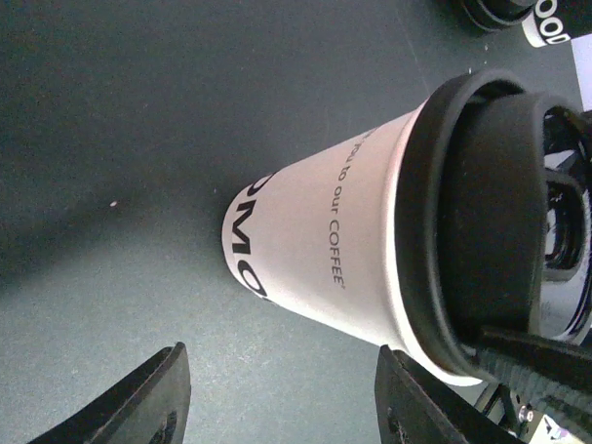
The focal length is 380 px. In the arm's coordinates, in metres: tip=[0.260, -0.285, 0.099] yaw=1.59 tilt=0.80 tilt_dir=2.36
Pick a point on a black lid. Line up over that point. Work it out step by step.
Black lid: at (482, 262)
Spot straight below the gripper: (161, 323)
Error right in the image ≈ 0.029 m
Error up in the image ≈ 0.026 m
Image right, in the arm's axes = (cos(yaw), sin(yaw)) = (cos(1.59), sin(1.59)) = (-0.019, 1.000)
Image up, in the arm's axes = (-sin(yaw), cos(yaw)) = (-1.000, -0.019)
Move = error right × image right + error up × image up = 0.029 × (-0.019, 1.000) + 0.026 × (-1.000, -0.019) = (-0.027, 0.029) m
New position = tip + move = (0.260, -0.285) + (-0.027, 0.029) = (0.233, -0.256) m
Distance to move = √((-0.027)² + 0.029²) = 0.040 m
Lined up before the move (within 0.02 m)? 0.040 ≥ 0.02, so no
